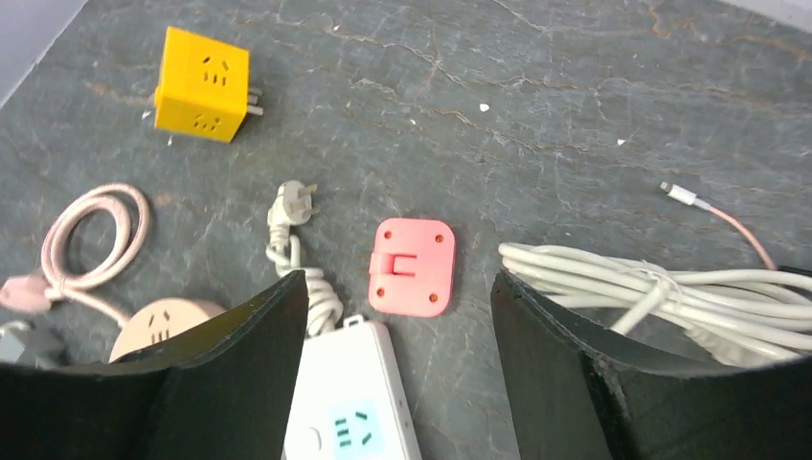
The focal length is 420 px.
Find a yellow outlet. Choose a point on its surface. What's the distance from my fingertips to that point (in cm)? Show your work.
Where the fingertips would meet: at (399, 278), depth ≈ 15.0 cm
Yellow outlet: at (201, 91), depth ≈ 30.3 cm
Ahead = object depth - fingertip depth = 30.3 - 15.0 = 15.3 cm
Right of the fingertips ≈ -14.8 cm
Down from the fingertips ≈ -12.0 cm
Distance = √(ahead² + right² + down²) = √(15.3² + (-14.8)² + (-12.0)²) = 24.4 cm
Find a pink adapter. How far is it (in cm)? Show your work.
Location: (413, 254)
Edges: (407, 314), (416, 219)
Size in the image = √((416 - 407)² + (314 - 219)²) = 95 px
Real size ≈ 6.5 cm
Distance from the camera = focal length · real size / size in the image = 420 · 6.5 / 95 = 28.7 cm
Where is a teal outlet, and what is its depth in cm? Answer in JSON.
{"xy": [353, 416], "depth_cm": 25.3}
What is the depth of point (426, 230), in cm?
28.3
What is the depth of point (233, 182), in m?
0.355
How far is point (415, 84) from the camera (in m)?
0.332
